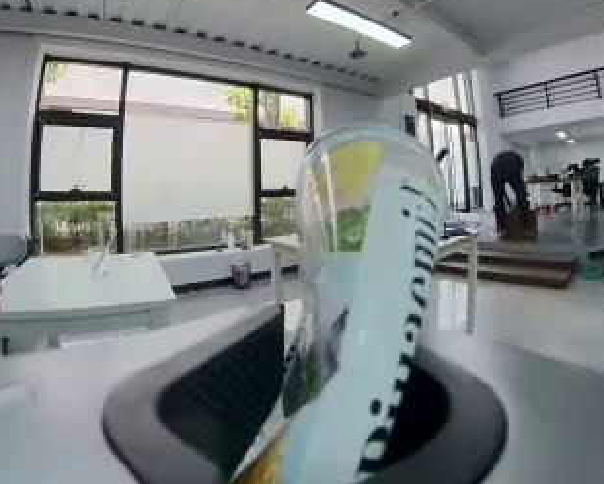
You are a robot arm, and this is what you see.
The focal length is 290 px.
Quick check: how far is the spot at pixel [371, 38] from the spot at pixel [566, 244]? Use feet. Answer in JSON.
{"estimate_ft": 11.1}
Work out how far the spot at pixel [534, 270] is from the camera's viewpoint. Use feet. Answer in JSON.
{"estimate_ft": 8.5}
Check: the spot at pixel [191, 80] nearer than 7 ft to camera? Answer in JSON.
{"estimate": false}
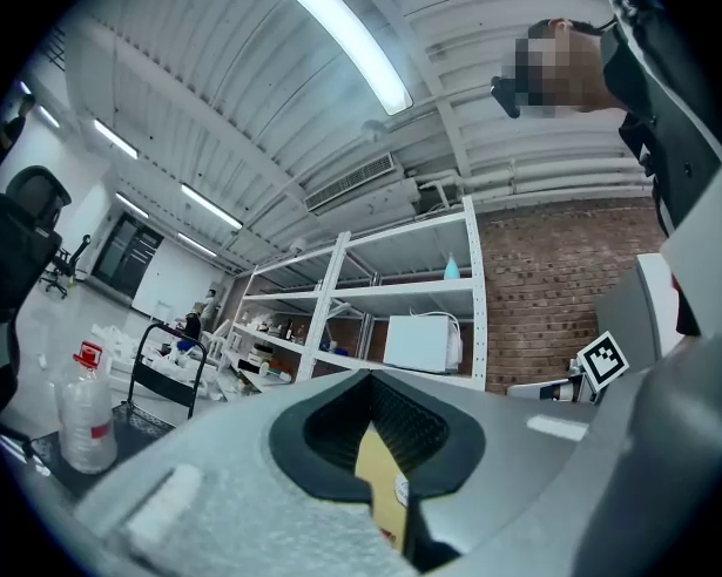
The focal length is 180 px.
Quick check: how far is the spot at pixel [454, 300] from the spot at pixel [243, 232]? Use feet. Answer in JSON.
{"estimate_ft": 13.2}
Work out how far the spot at pixel [350, 127] is from the camera's viewpoint. Use feet. Answer in JSON.
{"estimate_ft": 4.2}
Check: the spot at pixel [383, 212] nearer than 10 ft to camera? Answer in JSON.
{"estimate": true}
